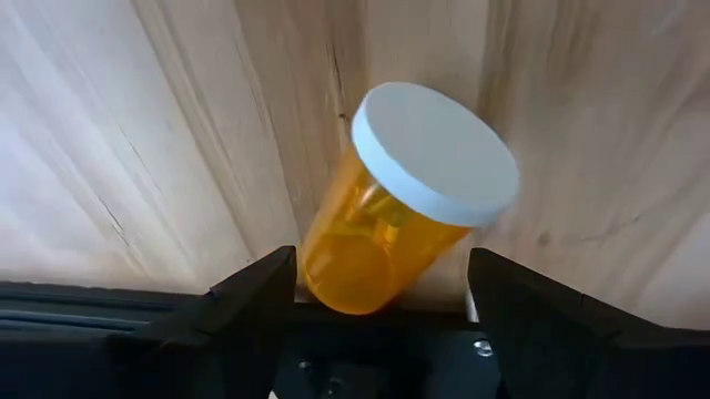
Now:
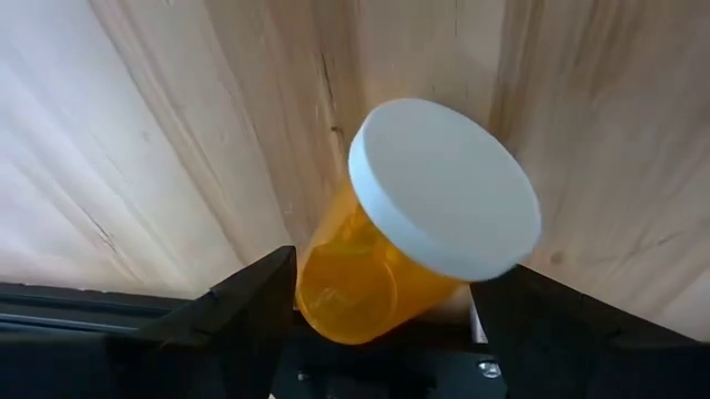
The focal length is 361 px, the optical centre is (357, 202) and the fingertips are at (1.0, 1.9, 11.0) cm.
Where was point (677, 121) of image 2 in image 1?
[639, 106]
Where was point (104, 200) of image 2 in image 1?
[122, 189]
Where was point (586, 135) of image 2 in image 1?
[563, 120]
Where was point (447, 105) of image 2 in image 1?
[437, 90]
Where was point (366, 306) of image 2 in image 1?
[367, 281]
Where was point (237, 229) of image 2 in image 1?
[248, 219]
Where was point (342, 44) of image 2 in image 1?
[351, 38]
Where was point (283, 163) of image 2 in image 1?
[294, 150]
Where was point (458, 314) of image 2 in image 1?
[453, 300]
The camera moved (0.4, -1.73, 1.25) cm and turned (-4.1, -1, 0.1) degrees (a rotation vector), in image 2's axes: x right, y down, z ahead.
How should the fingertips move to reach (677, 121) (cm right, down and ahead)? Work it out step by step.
In image 1: (639, 106)
Lens distortion: small
With the camera's turn undone = (639, 106) rotated by (4.1, 1, -0.1) degrees = (656, 76)
Shift in y = 76 − 121 = -45 px
Pixels from centre = 76 − 202 = -126 px
Depth = (focal length × move down − pixels from centre × move ahead) ÷ shift = (361 × (-1.73) − (-126) × 1.25) ÷ (-45) = (-624.53 − (-157.5)) ÷ (-45) = -467.03 ÷ (-45) = 10.4 cm
Right of the camera ≈ 9.4 cm
Down from the camera ≈ -2.4 cm
From the fingertips = (right, down, depth) − fingertips = (9.4, -2.4, 10.4) − (1.0, 1.9, 11.0) = (8.4, -4.3, -0.6) cm
Is that point where the fingertips would close? no
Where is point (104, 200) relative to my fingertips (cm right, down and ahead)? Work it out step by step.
In image 1: (122, 189)
Lens distortion: small
With the camera's turn undone = (122, 189) rotated by (4.1, 1, -0.1) degrees = (130, 164)
Shift in y = 164 − 200 = -36 px
Pixels from centre = 164 − 202 = -38 px
Depth = (focal length × move down − pixels from centre × move ahead) ÷ shift = (361 × (-1.73) − (-38) × 1.25) ÷ (-36) = (-624.53 − (-47.5)) ÷ (-36) = -577.03 ÷ (-36) = 16.0 cm
Right of the camera = (x − centre x) × depth ÷ focal length = (104 − 357) × 16.0 ÷ 361 = -11.2 cm
Down from the camera = (y − centre y) × depth ÷ focal length = (200 − 202) × 16.0 ÷ 361 = -0.1 cm
From the fingertips = (right, down, depth) − fingertips = (-11.2, -0.1, 16.0) − (1.0, 1.9, 11.0) = (-12.2, -2.0, 5.0) cm
Is that point where the fingertips would close? no
